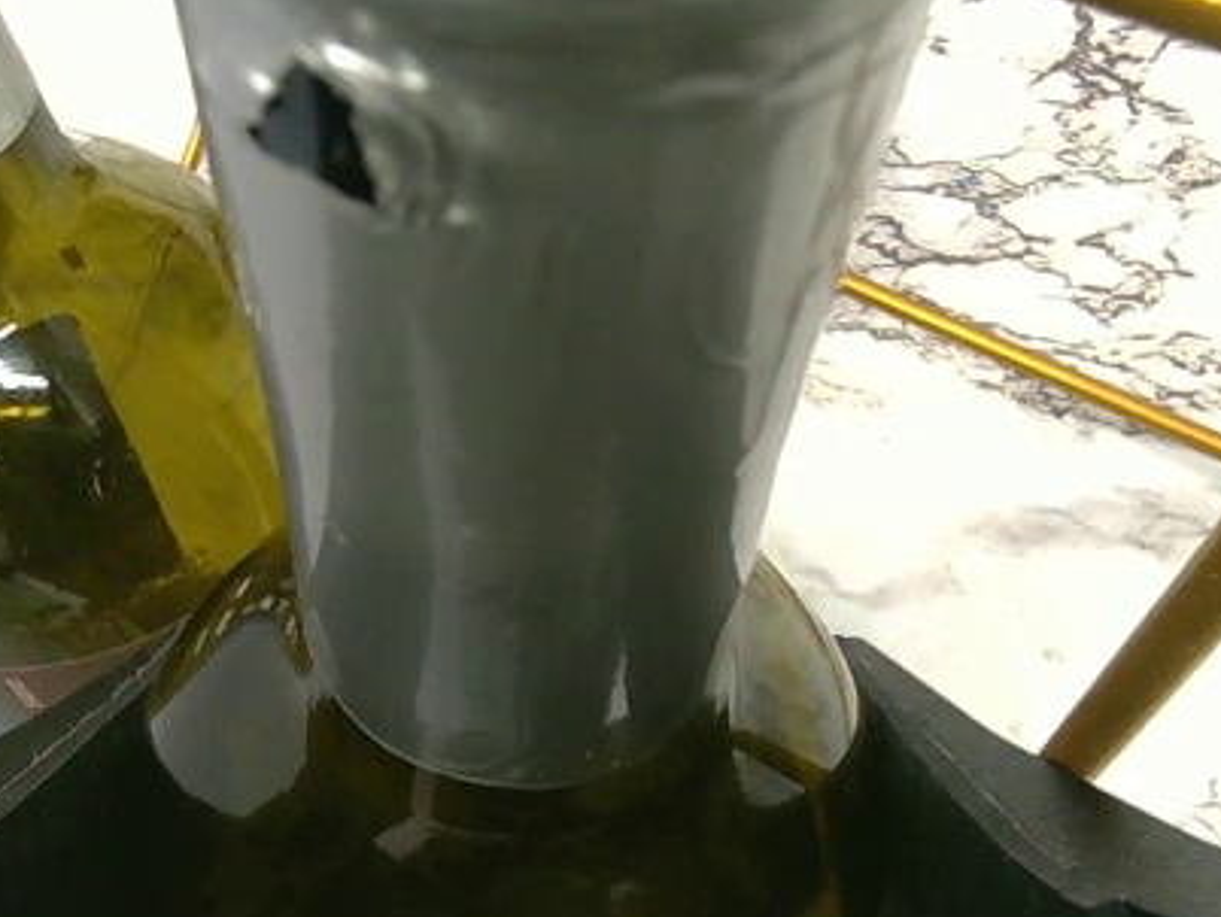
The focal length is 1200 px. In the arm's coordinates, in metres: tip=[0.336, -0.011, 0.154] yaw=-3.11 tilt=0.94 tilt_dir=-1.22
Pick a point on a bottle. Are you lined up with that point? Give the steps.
Bottle: at (4, 438)
Where the gripper would land, going straight down: (518, 666)
Gap right in the picture ~ -0.049 m
Gap up in the picture ~ 0.028 m
Picture right, in the arm's axes = (cos(yaw), sin(yaw)) = (cos(-3.11), sin(-3.11)) = (-1.000, -0.032)
Picture up, in the arm's axes = (-sin(yaw), cos(yaw)) = (0.032, -1.000)
Move = gap right * picture right + gap up * picture up = -0.049 * (-1.000, -0.032) + 0.028 * (0.032, -1.000) = (0.050, -0.026) m
Goal = tip + move = (0.336, -0.011) + (0.050, -0.026) = (0.386, -0.037) m
Length of the move = sqrt(0.050**2 + (-0.026)**2) = 0.056 m
Lined up (within 0.02 m)? 0.056 >= 0.02, so no
